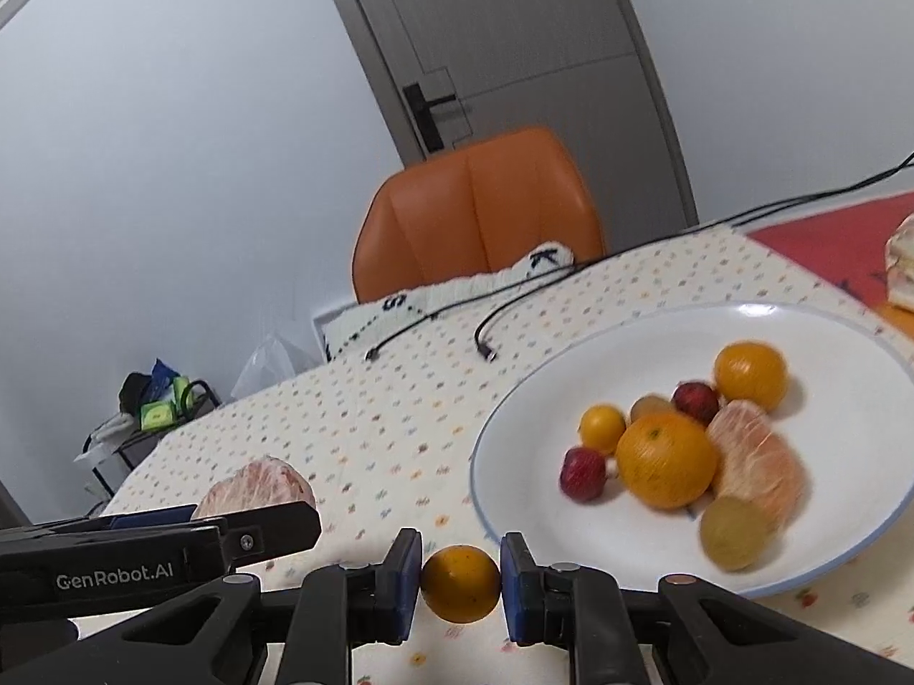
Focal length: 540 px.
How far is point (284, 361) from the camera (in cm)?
163.2
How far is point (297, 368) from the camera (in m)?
1.65
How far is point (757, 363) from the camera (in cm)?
22.7
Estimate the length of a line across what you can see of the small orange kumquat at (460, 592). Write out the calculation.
True size ≈ 2.1 cm
Opposite edges: (460, 544), (460, 625)
Size in pixels = 625 - 544 = 81 px
